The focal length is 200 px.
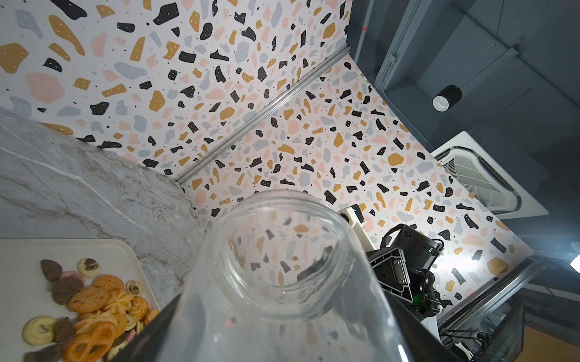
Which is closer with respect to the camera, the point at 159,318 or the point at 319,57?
the point at 159,318

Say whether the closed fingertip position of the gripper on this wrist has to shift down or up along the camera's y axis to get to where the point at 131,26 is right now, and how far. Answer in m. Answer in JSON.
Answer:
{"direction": "up", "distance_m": 0.362}

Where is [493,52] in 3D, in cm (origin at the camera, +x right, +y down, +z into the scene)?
(206.8, -127.8, 202.8)

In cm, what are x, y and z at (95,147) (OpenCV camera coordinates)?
(-50.8, -10.2, 53.9)

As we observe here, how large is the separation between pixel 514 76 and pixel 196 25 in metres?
2.939

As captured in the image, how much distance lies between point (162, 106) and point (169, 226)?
32.6cm

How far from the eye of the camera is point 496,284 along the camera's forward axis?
27.38 inches

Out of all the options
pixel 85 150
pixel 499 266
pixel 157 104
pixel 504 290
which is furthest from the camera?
pixel 499 266

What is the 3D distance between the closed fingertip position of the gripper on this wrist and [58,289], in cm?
34.5

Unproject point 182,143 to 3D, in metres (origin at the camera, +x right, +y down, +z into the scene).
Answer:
(-0.382, -0.154, 0.748)

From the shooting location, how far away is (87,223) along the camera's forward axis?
0.369 meters

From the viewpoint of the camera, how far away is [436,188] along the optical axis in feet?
2.677

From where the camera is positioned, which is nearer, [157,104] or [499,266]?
[157,104]

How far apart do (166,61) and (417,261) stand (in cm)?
67.6

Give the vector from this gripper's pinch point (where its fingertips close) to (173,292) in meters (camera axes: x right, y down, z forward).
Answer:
(-0.249, 0.164, 0.351)

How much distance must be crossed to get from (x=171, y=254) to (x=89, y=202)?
20.0cm

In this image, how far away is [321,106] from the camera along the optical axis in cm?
90.4

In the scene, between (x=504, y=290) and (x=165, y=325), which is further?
(x=504, y=290)

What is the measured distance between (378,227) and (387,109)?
48.1 centimetres

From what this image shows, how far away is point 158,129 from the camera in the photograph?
0.635 metres

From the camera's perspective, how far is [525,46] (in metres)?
1.808

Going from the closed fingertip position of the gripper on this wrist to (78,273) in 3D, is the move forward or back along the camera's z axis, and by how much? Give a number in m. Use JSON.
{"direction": "forward", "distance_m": 0.202}

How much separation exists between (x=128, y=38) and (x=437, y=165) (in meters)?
1.058

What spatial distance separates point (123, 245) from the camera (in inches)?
15.44

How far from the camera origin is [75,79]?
424 mm

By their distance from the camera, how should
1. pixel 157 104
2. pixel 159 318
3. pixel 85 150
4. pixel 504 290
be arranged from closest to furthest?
pixel 159 318
pixel 85 150
pixel 157 104
pixel 504 290

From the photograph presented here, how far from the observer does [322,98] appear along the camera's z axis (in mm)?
910
